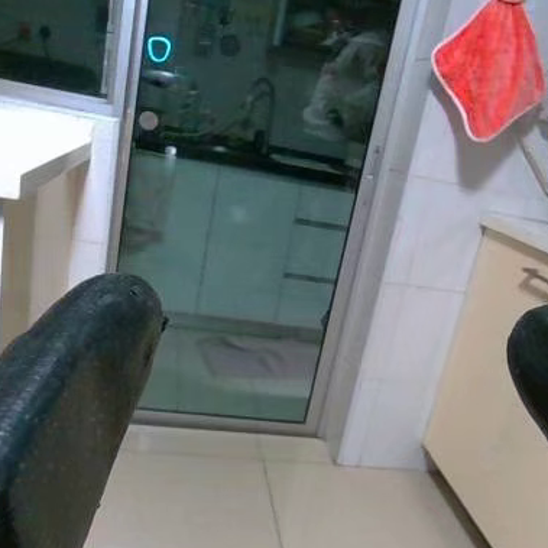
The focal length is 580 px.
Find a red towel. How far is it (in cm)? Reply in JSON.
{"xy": [489, 65], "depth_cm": 118.0}
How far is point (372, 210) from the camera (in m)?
1.413
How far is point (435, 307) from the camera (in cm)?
138.9
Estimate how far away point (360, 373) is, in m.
1.417
